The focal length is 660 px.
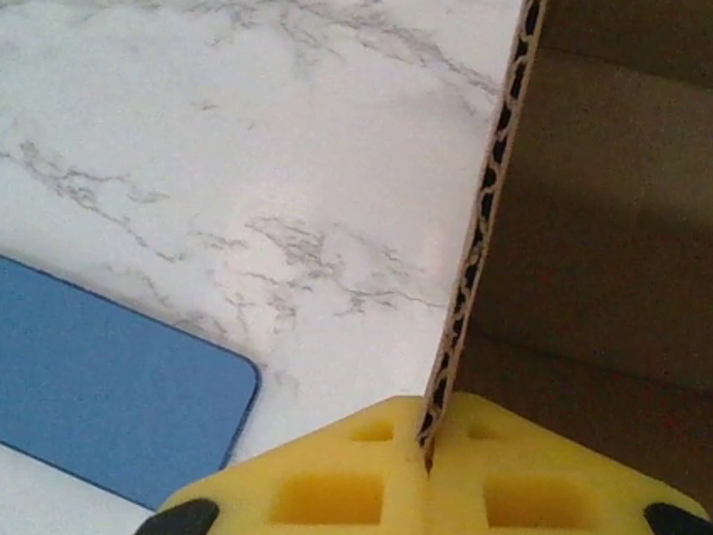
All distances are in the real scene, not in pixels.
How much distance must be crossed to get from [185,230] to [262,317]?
57 millimetres

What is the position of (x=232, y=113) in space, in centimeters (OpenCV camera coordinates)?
(-6.2, -7.8, 33.3)

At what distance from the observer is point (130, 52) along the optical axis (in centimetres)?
34.6

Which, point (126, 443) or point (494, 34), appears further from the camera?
point (494, 34)

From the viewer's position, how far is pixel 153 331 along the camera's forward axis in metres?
0.30

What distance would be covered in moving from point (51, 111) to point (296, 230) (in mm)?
141

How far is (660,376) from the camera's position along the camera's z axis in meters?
0.26

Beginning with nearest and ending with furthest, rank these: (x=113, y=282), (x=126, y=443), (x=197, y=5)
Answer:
(x=126, y=443) < (x=113, y=282) < (x=197, y=5)

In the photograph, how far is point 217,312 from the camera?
30.9cm

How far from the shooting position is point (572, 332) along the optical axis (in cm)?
26.1

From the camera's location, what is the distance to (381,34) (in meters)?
0.34

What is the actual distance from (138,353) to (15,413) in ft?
0.18

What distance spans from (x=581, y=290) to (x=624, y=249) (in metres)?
0.02

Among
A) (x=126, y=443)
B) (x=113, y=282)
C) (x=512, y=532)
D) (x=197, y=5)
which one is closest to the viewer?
(x=512, y=532)

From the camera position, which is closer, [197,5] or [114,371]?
[114,371]

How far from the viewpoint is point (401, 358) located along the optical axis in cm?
29.7

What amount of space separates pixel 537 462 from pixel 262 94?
0.957ft

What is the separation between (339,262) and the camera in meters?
0.31

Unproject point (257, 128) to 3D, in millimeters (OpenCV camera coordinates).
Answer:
(-49, -70, 330)

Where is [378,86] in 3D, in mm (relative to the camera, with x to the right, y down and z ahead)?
(11, -92, 330)

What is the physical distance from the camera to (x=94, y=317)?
1.004 ft

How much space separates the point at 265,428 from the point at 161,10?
222 millimetres

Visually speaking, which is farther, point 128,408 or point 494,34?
point 494,34
